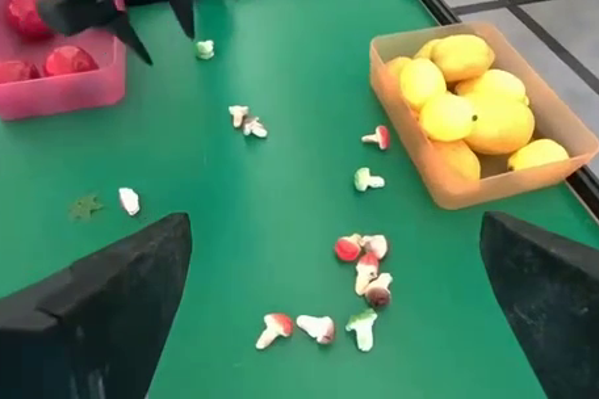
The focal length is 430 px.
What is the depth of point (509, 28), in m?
2.231
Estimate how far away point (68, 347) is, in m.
0.063
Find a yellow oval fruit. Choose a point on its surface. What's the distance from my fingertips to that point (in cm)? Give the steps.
Where the fingertips would meet: pixel (336, 235), depth ≈ 10.9 cm
Yellow oval fruit: pixel (503, 125), depth ≈ 48.7 cm
Ahead = object depth − fingertip depth = 48.7 − 10.9 = 37.8 cm
Right of the fingertips ≈ 22.8 cm
Down from the fingertips ≈ -6.0 cm
Distance = √(ahead² + right² + down²) = √(37.8² + 22.8² + (-6.0)²) = 44.5 cm
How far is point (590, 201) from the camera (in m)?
0.494
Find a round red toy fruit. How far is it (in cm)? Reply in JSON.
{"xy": [68, 59], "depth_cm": 57.2}
